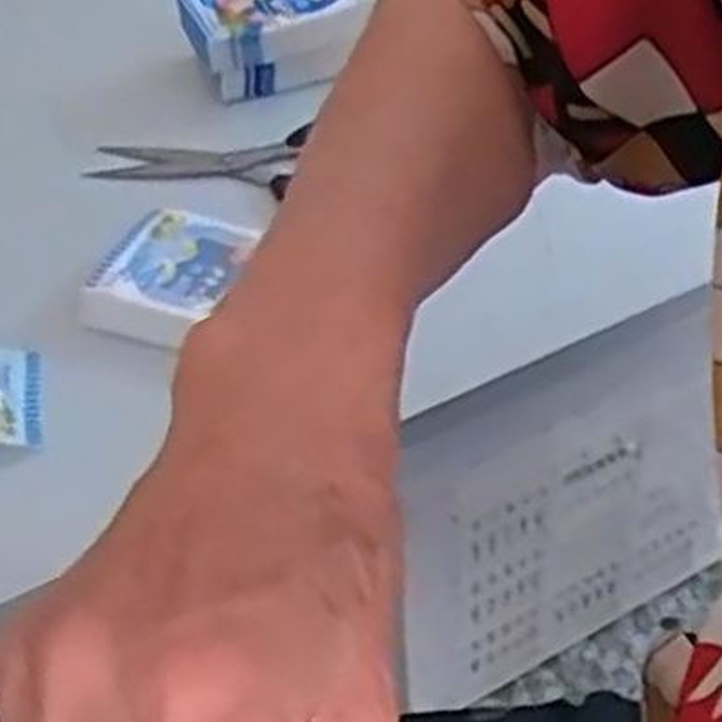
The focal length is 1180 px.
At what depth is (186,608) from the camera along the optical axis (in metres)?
0.198

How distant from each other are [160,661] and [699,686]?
264mm

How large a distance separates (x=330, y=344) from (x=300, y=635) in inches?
3.07

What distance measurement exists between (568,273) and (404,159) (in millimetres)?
223

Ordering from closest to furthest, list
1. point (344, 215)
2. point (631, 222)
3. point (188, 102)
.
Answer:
point (344, 215) → point (631, 222) → point (188, 102)

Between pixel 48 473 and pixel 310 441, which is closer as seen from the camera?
pixel 310 441

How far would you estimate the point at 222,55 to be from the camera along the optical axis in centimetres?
69.9

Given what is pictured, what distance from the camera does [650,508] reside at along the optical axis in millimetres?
1166

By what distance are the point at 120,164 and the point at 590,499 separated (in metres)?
0.556

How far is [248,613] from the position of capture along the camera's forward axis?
200 millimetres

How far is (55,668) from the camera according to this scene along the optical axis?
19.8 cm

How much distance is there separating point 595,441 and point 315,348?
782 mm

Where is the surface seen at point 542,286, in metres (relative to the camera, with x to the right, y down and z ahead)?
(0.081, -0.033, 0.519)

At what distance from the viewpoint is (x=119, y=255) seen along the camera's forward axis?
577 millimetres

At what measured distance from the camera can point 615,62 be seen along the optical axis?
32.6cm

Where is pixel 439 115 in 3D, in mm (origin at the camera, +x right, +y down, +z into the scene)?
(22, -69, 330)

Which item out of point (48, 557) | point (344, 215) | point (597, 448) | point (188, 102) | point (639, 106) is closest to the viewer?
point (344, 215)

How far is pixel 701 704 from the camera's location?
15.24 inches

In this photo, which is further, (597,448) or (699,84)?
(597,448)

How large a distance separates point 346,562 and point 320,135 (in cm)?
15.4

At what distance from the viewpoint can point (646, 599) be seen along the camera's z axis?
1.234m

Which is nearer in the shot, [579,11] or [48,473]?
[579,11]

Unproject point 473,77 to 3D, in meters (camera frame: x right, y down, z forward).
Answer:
(0.033, -0.083, 0.341)
